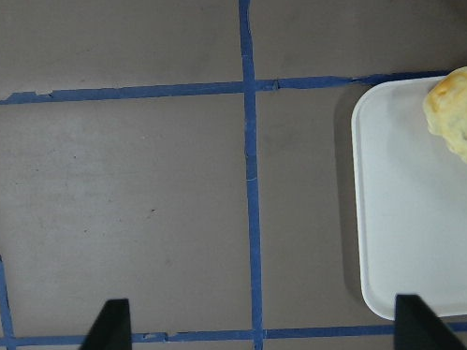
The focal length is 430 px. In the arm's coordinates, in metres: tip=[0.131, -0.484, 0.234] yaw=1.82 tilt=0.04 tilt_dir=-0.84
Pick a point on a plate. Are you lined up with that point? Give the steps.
Plate: pixel (443, 230)
Spot straight below the gripper: (250, 183)
Offset right in the picture: about 0.177 m
Offset up in the picture: about -0.046 m
Picture right, in the arm's axes = (cos(yaw), sin(yaw)) = (cos(1.82), sin(1.82)) = (-0.247, 0.969)
Picture up, in the arm's axes = (-sin(yaw), cos(yaw)) = (-0.969, -0.247)
Move = offset right * picture right + offset up * picture up = 0.177 * (-0.247, 0.969) + (-0.046) * (-0.969, -0.247) = (0.001, 0.183) m
Goal = tip + move = (0.131, -0.484) + (0.001, 0.183) = (0.132, -0.301) m
Distance to move = sqrt(0.001^2 + 0.183^2) = 0.183 m
Lined up (within 0.02 m)? 0.183 >= 0.02, so no
